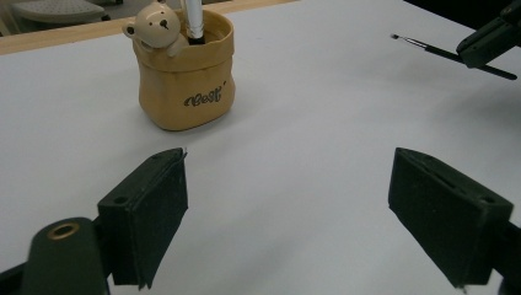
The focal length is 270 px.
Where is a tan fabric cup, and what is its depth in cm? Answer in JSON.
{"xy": [187, 84], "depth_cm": 20.4}
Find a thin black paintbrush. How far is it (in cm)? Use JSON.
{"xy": [485, 69], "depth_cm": 26.8}
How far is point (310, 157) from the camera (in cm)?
23.2
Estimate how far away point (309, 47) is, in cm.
37.1
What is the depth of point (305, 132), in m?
0.253
